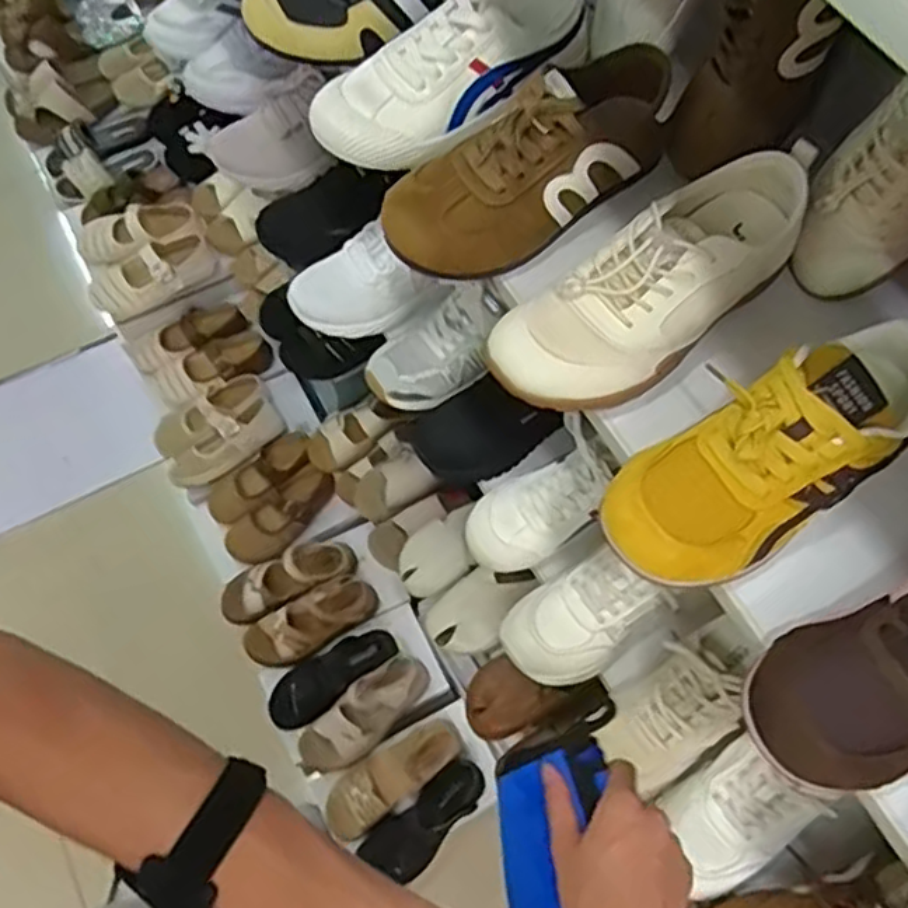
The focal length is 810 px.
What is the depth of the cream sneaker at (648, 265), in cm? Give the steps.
Opposite edges: (513, 395), (808, 175)
True size parallel to the image plane ≈ 24.5 cm
Size in pixels = sqrt((808 - 513)^2 + (395 - 175)^2) = 368 px
Depth = focal length * true size / size in pixels = 810 * 24.5 / 368 = 53.9 cm
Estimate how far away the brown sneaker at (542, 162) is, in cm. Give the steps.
Opposite edges: (402, 262), (670, 63)
True size parallel to the image plane ≈ 23.7 cm
Size in pixels = sqrt((670 - 402)^2 + (262 - 63)^2) = 334 px
Depth = focal length * true size / size in pixels = 810 * 23.7 / 334 = 57.5 cm
